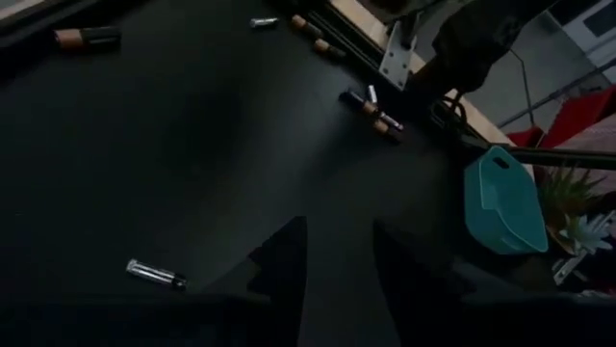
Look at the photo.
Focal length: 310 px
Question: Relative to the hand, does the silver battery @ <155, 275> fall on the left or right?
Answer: left

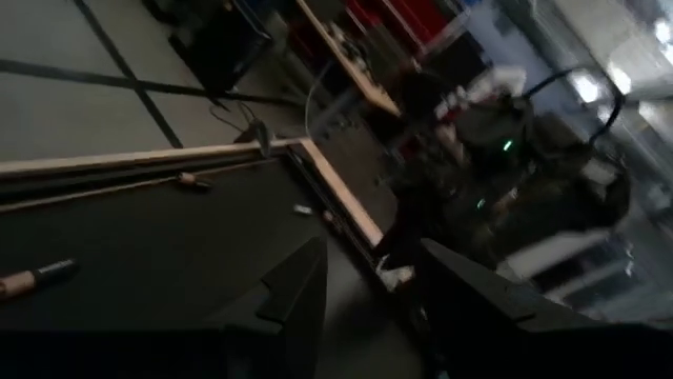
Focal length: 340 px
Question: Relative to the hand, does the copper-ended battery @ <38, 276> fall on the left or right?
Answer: left

